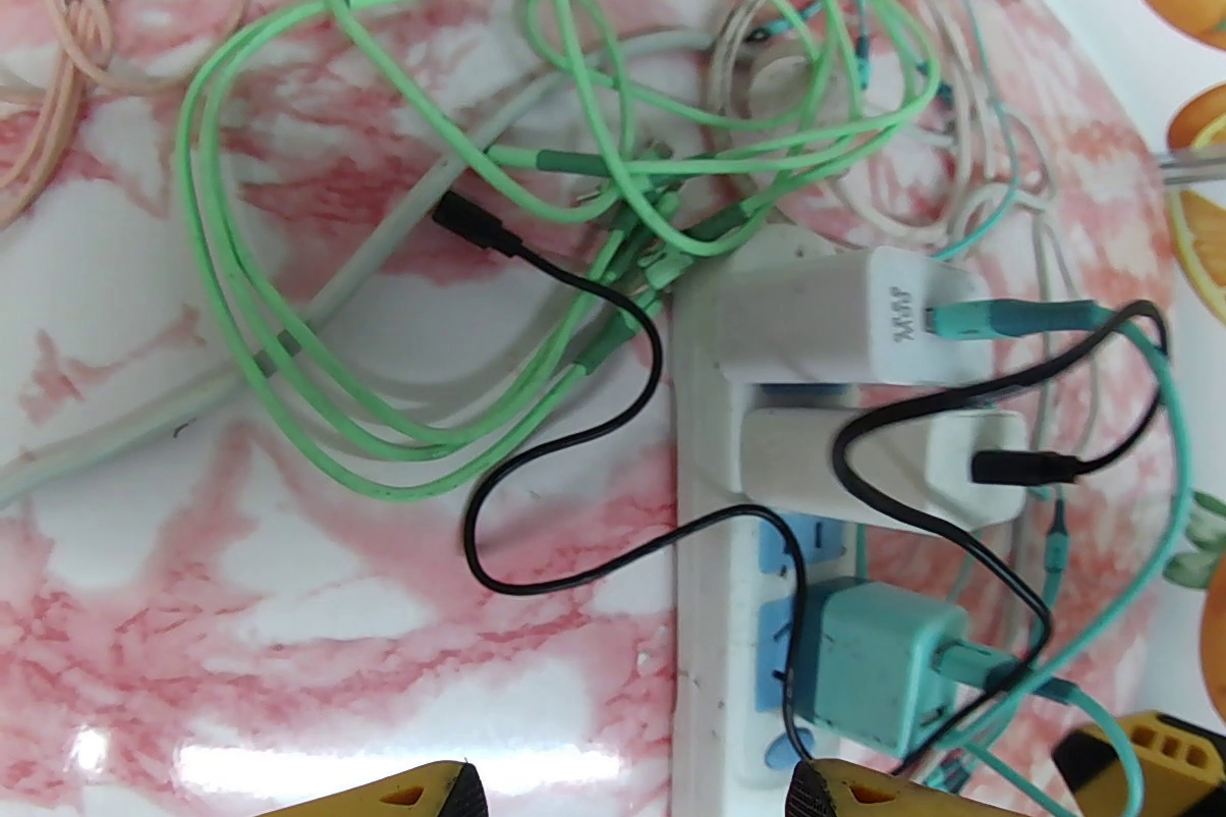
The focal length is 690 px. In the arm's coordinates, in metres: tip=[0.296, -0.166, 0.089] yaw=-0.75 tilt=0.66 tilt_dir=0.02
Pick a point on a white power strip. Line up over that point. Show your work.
White power strip: pixel (703, 580)
Going straight down, the gripper lands at: (432, 628)
Error right in the image ≈ 0.072 m
Error up in the image ≈ 0.008 m
Image right, in the arm's axes = (cos(yaw), sin(yaw)) = (cos(-0.75), sin(-0.75)) = (0.732, -0.682)
Image up, in the arm's axes = (-sin(yaw), cos(yaw)) = (0.682, 0.732)
Move = error right × image right + error up × image up = 0.072 × (0.732, -0.682) + 0.008 × (0.682, 0.732) = (0.058, -0.043) m
Target = tip + move = (0.296, -0.166) + (0.058, -0.043) = (0.354, -0.209) m
Distance to move = √(0.058² + (-0.043)²) = 0.072 m
Lined up already (within 0.02 m)? 0.072 ≥ 0.02, so no
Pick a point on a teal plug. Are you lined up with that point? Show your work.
Teal plug: pixel (875, 666)
Going straight down, the gripper lands at: (432, 628)
Error right in the image ≈ 0.092 m
Error up in the image ≈ -0.010 m
Image right, in the arm's axes = (cos(yaw), sin(yaw)) = (cos(-0.75), sin(-0.75)) = (0.732, -0.682)
Image up, in the arm's axes = (-sin(yaw), cos(yaw)) = (0.682, 0.732)
Move = error right × image right + error up × image up = 0.092 × (0.732, -0.682) + (-0.010) × (0.682, 0.732) = (0.061, -0.070) m
Target = tip + move = (0.296, -0.166) + (0.061, -0.070) = (0.357, -0.236) m
Distance to move = √(0.061² + (-0.070)²) = 0.093 m
Lined up (within 0.02 m)? 0.093 ≥ 0.02, so no
